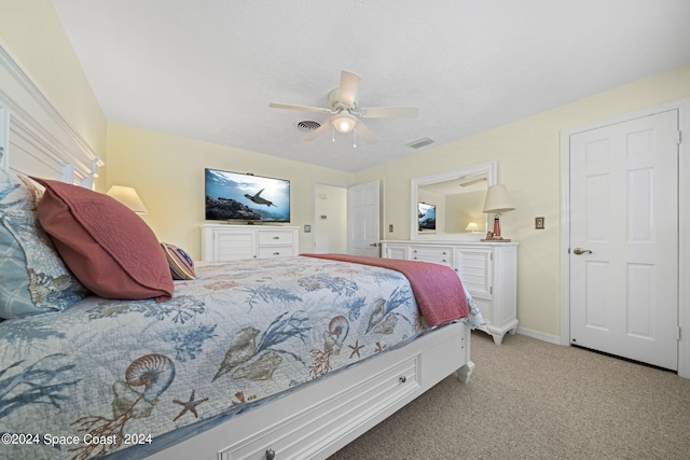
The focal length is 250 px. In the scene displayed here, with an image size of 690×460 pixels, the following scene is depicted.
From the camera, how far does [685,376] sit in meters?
1.77

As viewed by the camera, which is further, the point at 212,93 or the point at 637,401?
the point at 212,93

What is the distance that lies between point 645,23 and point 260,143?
3507 mm

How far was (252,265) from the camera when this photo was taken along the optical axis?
1.72m

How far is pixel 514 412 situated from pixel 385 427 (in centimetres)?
77

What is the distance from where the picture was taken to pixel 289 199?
157 inches

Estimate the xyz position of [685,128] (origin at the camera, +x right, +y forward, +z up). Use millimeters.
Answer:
(2509, 1812, 748)

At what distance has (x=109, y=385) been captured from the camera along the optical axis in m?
0.59

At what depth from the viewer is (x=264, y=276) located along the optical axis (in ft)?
4.04

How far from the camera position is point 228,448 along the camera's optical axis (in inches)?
30.7

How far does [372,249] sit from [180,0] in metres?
3.69

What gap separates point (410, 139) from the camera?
3.19 m

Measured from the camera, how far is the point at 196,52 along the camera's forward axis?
1.70m

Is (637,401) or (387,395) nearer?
(387,395)

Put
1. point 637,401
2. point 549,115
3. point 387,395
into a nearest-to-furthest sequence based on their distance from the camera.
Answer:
point 387,395
point 637,401
point 549,115

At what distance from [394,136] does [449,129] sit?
641mm

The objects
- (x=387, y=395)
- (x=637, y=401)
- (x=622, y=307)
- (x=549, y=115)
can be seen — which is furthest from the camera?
(x=549, y=115)

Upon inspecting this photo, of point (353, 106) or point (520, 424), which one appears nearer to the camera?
point (520, 424)

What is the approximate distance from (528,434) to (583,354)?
1.41 m

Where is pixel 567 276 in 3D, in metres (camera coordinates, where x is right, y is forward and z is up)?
(2.12, 2.34, -0.44)

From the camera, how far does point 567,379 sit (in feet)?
5.75

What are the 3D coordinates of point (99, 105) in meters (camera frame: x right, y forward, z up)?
(-2.36, 2.36, 1.20)

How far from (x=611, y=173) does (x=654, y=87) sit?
0.68 meters
